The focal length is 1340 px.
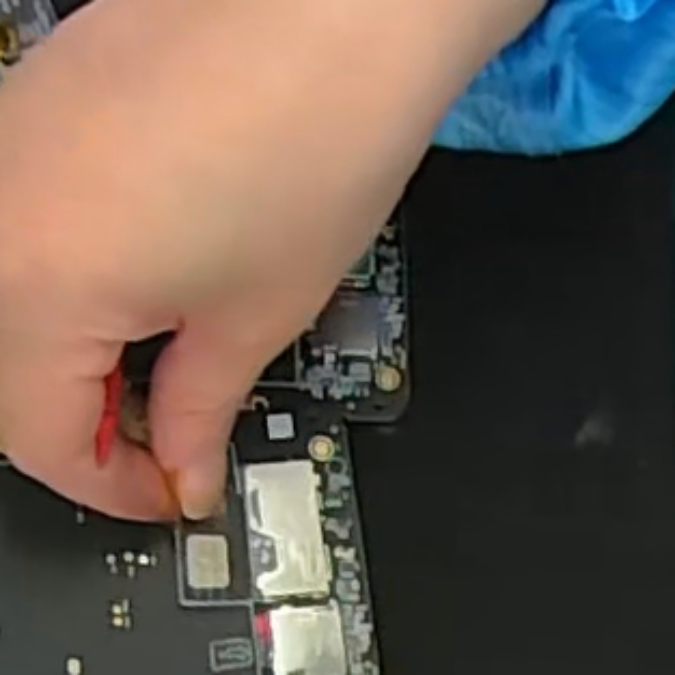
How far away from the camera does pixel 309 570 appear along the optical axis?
27.5 centimetres

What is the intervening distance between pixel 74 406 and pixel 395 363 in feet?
0.310

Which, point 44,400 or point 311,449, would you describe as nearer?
point 44,400

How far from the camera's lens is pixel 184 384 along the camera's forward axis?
0.253 metres

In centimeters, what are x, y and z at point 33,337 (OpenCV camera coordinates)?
(-4.9, 0.0, 21.5)

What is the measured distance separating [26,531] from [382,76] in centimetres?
12.0

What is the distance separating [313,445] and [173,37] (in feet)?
0.326

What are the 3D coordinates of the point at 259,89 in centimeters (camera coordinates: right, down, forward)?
(-1.3, -3.9, 21.6)

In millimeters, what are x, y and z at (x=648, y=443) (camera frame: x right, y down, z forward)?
(69, 24, 305)

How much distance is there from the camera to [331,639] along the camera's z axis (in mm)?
273

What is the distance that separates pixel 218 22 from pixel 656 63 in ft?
0.286

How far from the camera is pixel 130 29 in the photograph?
0.748 ft

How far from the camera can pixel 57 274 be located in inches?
8.27

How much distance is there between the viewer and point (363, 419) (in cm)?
29.5

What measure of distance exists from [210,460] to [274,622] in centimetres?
3.6

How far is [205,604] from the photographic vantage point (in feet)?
0.887

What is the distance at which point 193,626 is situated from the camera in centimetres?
26.9

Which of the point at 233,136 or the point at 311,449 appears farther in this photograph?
the point at 311,449

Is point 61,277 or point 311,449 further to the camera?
point 311,449

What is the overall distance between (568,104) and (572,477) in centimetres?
8.2

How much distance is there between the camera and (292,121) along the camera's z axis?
0.710 ft
